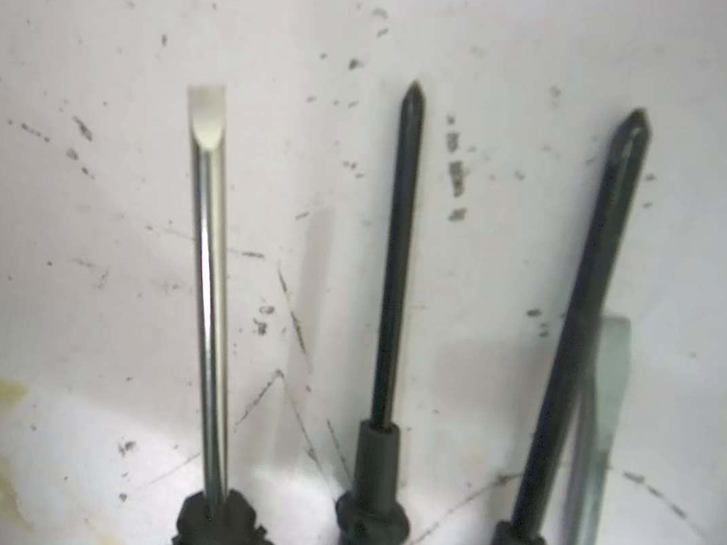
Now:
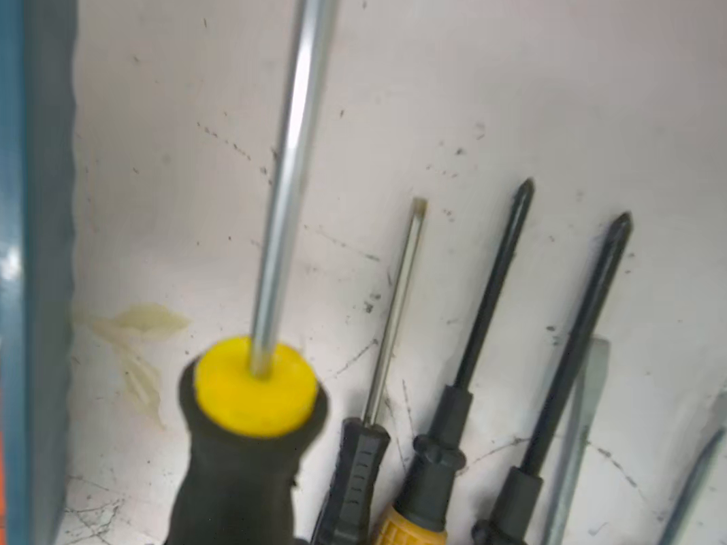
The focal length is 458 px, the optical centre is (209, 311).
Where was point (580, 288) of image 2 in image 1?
[572, 244]
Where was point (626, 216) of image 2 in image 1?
[638, 116]
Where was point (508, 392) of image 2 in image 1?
[482, 414]
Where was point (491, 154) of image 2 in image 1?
[404, 57]
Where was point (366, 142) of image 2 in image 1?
[210, 79]
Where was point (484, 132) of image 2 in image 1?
[388, 22]
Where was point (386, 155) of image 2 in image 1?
[244, 93]
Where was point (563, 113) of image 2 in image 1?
out of view
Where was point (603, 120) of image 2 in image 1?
out of view
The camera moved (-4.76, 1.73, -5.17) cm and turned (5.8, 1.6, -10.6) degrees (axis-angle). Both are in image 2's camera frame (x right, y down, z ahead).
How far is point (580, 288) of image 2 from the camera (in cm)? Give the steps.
Match in image 1: (572, 244)
Lens distortion: small
With the camera's turn undone = (572, 244) rotated by (-5.8, -1.6, 10.6) degrees = (553, 356)
Disparity in y = 356 − 288 = 68 px
Pixels from centre = 356 − 311 = 45 px
Depth = (focal length × move down − pixels from centre × move ahead) ÷ disparity = (458 × 1.73 − 45 × (-5.17)) ÷ 68 = (792.34 − (-232.65)) ÷ 68 = 1024.99 ÷ 68 = 15.1 cm
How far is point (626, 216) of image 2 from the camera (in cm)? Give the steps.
Match in image 1: (638, 116)
Lens distortion: small, but non-square pixels can throw off triangulation
Depth ≈ 14.0 cm
